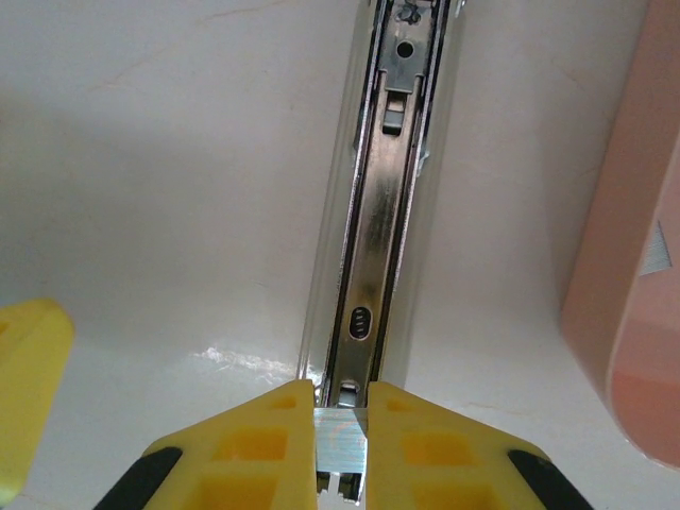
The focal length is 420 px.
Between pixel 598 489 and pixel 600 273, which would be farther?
pixel 598 489

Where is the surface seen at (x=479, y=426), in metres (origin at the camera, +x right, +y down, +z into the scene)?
(0.024, 0.029, 0.071)

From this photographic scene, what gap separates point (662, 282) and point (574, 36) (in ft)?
0.259

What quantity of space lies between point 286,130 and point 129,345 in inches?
3.83

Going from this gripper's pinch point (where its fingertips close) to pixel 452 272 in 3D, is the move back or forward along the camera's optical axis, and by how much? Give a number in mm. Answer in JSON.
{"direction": "forward", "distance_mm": 42}

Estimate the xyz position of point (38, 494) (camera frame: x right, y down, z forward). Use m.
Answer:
(-0.120, 0.096, 0.167)

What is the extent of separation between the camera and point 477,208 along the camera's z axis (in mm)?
132

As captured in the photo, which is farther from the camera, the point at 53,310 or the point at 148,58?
the point at 148,58

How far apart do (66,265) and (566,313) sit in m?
0.172

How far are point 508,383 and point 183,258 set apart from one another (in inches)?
4.67

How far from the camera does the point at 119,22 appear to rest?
0.455 feet

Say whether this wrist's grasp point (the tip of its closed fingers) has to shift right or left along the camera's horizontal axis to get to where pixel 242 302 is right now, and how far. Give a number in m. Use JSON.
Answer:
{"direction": "left", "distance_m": 0.034}

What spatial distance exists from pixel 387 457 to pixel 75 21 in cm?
16.5

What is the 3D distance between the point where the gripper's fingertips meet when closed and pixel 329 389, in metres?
0.019

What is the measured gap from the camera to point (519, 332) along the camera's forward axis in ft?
0.444

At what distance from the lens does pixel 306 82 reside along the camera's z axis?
0.134m

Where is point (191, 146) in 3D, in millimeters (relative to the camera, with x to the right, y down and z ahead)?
(-49, -37, 141)

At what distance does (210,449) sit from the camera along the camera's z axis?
64 mm

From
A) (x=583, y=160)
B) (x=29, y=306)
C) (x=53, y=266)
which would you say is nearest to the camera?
(x=29, y=306)

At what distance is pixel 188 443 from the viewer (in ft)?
0.212

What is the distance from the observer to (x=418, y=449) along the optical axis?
69 millimetres

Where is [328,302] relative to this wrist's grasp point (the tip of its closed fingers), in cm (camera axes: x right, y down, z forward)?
(-0.4, -1.8, 4.8)

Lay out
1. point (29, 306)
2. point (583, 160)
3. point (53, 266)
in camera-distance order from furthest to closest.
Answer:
point (53, 266) → point (583, 160) → point (29, 306)

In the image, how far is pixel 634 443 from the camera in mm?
90

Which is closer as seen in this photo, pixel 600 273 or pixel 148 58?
pixel 600 273

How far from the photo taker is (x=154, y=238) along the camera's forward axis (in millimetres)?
147

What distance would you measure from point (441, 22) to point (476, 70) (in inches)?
1.26
